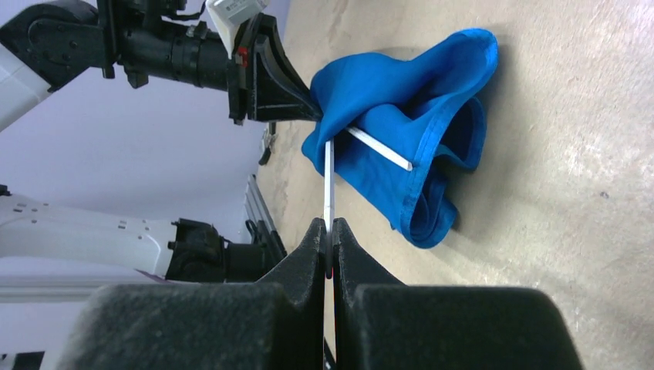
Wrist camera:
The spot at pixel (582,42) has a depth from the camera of 5.5 inches.
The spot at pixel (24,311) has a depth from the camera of 30.2 inches.
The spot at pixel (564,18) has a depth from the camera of 5.8 inches.
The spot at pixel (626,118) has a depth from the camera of 4.8 inches.
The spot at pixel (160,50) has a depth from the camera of 12.4 inches.
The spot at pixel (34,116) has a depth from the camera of 23.8 inches.
